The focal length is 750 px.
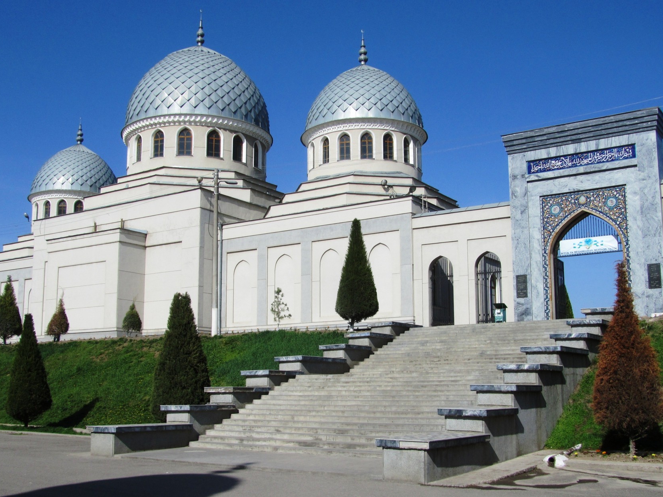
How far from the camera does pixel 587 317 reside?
15.2 meters

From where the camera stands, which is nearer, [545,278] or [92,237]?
[545,278]

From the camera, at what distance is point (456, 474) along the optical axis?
9159 millimetres

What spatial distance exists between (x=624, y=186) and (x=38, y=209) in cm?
2879

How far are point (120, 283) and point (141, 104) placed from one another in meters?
8.24

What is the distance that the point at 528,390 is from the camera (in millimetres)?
11090

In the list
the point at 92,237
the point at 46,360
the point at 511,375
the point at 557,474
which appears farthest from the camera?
the point at 92,237

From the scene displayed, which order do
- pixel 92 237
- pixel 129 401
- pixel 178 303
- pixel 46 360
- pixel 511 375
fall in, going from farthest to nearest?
pixel 92 237 → pixel 46 360 → pixel 129 401 → pixel 178 303 → pixel 511 375

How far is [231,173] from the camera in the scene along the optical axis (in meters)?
30.4

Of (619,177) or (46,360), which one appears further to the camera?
(46,360)

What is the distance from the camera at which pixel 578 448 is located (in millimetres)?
10809

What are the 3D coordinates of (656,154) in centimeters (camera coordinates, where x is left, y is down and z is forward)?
(-788, -230, 1836)

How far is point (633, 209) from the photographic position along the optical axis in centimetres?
1861

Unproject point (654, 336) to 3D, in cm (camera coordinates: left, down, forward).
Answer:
(-624, 169, 1460)

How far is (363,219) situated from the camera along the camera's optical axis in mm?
24749

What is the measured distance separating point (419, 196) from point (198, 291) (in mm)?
8468

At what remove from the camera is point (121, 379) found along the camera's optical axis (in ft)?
65.8

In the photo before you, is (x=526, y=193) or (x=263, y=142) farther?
(x=263, y=142)

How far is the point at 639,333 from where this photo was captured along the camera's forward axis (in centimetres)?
1054

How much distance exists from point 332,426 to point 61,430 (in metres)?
7.59

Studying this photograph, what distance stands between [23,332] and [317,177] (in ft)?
48.0

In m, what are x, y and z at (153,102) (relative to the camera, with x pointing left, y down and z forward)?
(7.32, -6.00, 30.79)

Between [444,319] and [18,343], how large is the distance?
13390 mm
